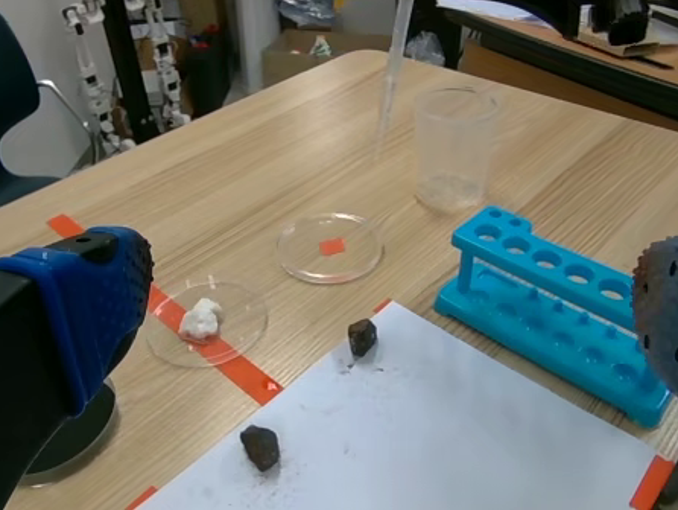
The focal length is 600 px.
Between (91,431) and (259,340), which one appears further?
(259,340)

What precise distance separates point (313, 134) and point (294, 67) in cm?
178.1

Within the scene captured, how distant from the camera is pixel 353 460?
367 millimetres

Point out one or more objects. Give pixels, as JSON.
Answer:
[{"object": "clear beaker", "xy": [455, 146]}]

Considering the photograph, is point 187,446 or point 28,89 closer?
point 187,446

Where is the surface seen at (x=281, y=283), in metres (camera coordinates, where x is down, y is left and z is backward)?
(0.024, 0.048, -0.500)

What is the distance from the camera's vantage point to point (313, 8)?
2.61 meters

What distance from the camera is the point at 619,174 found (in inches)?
24.20

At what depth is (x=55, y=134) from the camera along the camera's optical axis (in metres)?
1.82

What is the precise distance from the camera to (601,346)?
408mm

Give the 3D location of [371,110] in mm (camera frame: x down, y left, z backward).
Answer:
(-181, -40, -750)

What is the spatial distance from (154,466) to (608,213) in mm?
449

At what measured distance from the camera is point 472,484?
0.35 metres

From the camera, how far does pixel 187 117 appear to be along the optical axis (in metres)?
2.19

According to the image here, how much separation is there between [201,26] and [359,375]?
2.45 m

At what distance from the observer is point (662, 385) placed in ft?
1.25

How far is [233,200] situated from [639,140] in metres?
0.45

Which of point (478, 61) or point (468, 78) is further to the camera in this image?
point (478, 61)
